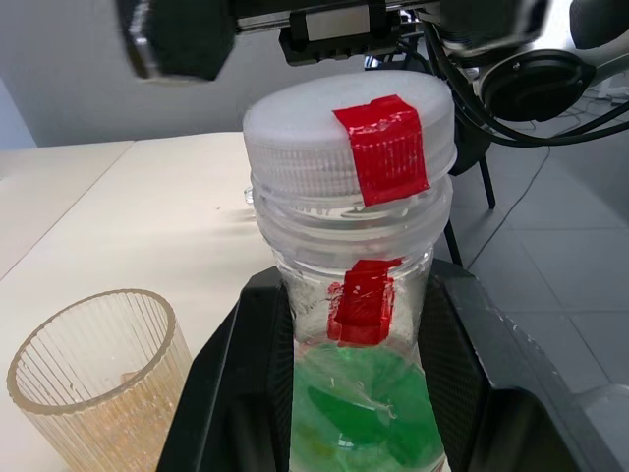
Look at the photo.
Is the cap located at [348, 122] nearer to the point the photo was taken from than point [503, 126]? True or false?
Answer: true
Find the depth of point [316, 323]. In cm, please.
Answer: 7.9 cm, roughly.
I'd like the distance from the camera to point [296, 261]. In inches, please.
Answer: Roughly 2.8 in from the viewpoint.
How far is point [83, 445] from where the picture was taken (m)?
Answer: I'd estimate 0.158 m.
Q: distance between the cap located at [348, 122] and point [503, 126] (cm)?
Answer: My estimate is 26.0 cm.
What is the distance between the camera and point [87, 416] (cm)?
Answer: Approximately 14.8 cm.
